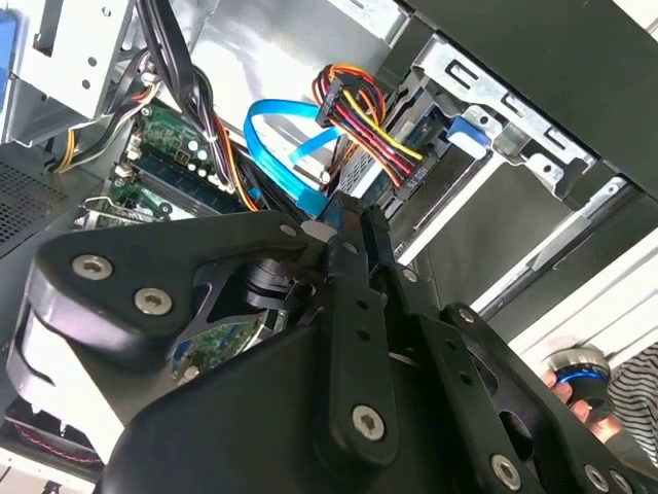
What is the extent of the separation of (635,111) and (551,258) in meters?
0.066

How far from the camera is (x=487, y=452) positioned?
71 millimetres

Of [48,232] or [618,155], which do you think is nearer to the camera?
[618,155]

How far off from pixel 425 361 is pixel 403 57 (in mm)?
106

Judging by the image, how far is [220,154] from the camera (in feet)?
0.893

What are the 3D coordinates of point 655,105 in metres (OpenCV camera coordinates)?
(0.115, -0.048, 0.141)

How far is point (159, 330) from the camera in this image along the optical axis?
0.228 feet

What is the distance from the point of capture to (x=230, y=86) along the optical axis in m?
0.319

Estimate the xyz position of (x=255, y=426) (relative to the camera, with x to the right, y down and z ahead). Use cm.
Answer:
(-1.2, 2.9, 6.5)

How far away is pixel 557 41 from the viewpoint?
13.2 cm

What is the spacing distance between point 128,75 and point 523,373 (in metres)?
0.249

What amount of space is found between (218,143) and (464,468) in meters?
0.241

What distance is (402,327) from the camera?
11.1cm

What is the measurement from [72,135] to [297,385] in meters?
0.311

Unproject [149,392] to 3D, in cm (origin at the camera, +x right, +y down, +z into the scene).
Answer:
(-3.1, 2.6, 7.0)

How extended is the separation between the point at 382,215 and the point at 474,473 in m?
0.103

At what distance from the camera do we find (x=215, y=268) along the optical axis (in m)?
0.096

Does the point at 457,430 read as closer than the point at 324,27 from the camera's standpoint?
Yes

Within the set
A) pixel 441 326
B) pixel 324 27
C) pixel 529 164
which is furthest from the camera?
pixel 324 27

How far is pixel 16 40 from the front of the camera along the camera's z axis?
0.156 metres

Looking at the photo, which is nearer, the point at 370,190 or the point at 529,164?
the point at 529,164

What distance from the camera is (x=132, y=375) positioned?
2.80 inches

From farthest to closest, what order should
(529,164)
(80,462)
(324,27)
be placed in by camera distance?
(80,462)
(324,27)
(529,164)
